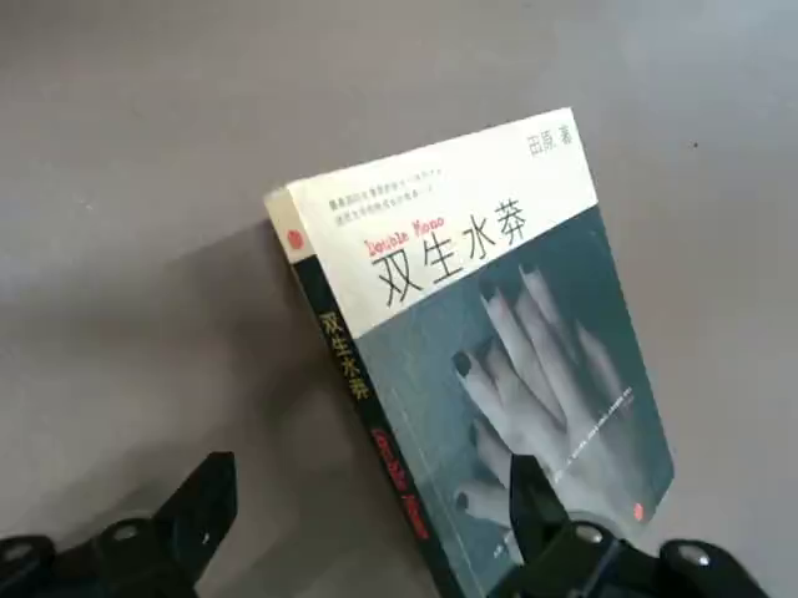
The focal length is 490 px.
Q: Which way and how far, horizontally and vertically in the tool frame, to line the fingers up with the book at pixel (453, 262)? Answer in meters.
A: 0.027 meters right, 0.063 meters up
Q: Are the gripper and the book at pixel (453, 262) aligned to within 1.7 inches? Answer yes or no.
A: No
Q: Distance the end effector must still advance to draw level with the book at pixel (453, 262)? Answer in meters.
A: About 0.031 meters
